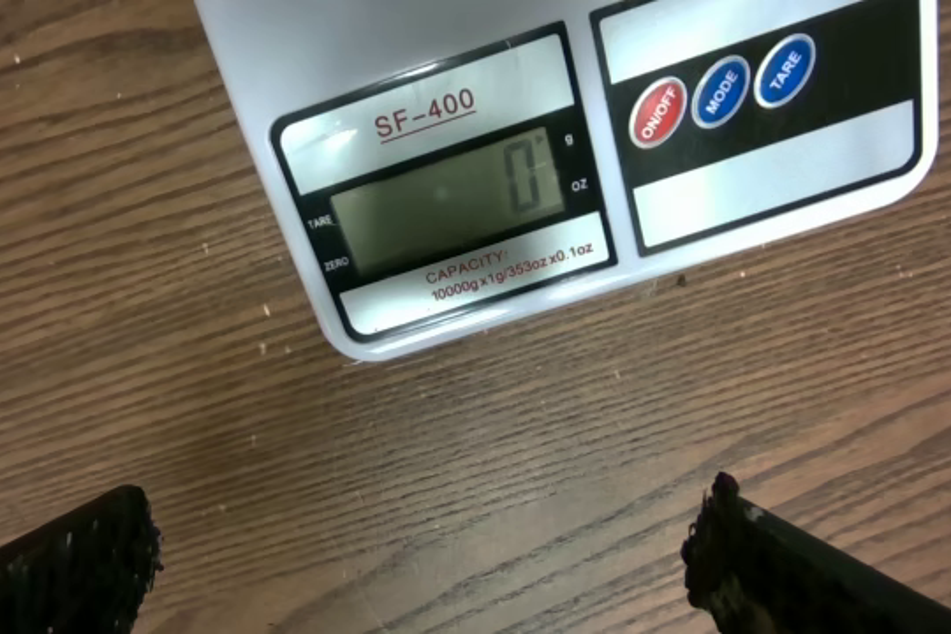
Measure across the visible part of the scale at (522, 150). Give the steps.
Actual size: about 15.4 cm
Edges: (261, 180), (920, 180)
Size in the image = 920 - 261 = 659 px
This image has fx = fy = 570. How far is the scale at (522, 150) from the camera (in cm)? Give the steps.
Distance = focal length * actual size / size in the image = 570 * 15.4 / 659 = 13.3 cm
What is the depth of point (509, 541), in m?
0.170
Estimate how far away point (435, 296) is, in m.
0.140
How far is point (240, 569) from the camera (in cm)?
17.3
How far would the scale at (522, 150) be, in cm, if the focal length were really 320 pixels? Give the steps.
Distance = focal length * actual size / size in the image = 320 * 15.4 / 659 = 7.5 cm
